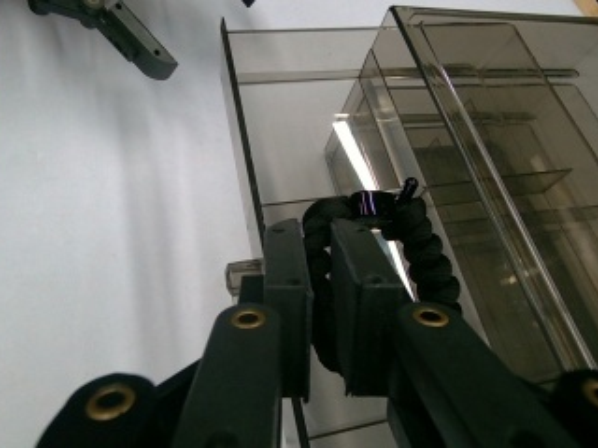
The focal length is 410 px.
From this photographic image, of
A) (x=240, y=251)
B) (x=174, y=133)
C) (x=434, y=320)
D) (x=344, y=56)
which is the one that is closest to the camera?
(x=434, y=320)

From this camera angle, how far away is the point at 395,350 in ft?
0.245

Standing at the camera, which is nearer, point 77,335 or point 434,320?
point 434,320

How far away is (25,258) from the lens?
192 mm

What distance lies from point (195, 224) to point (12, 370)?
10.6cm

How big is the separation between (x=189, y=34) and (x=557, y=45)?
0.735 ft

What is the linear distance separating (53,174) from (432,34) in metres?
0.202

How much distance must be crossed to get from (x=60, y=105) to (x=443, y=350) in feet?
0.833

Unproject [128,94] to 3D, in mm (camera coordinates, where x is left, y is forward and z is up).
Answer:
(107, 249, 81)

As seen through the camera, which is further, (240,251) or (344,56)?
(240,251)

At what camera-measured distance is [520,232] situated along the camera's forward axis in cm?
13.0

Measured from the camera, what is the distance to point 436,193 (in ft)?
0.502

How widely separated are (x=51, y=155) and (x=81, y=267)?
7.1 cm

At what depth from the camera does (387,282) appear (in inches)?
3.05

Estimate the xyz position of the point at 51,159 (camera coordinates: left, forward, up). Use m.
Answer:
(0.138, 0.218, 0.036)

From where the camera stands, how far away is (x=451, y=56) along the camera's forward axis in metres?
0.192

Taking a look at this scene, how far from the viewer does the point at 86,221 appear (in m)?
0.207

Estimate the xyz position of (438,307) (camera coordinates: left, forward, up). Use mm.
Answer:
(-25, 73, -15)

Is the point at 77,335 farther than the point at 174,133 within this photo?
No

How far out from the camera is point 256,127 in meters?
0.260

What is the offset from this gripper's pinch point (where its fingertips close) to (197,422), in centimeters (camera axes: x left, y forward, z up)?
(1.6, -6.4, -1.6)

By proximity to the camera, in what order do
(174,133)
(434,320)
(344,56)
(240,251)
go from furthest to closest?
(174,133) → (240,251) → (344,56) → (434,320)

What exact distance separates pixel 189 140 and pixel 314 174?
0.079 m

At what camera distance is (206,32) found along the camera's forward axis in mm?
287

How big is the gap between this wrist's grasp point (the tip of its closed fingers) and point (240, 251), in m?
0.113

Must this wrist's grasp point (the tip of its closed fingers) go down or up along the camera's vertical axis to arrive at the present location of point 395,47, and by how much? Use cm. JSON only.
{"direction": "up", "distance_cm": 8.3}

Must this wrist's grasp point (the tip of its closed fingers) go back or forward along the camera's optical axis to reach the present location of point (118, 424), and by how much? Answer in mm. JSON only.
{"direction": "back", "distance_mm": 62}
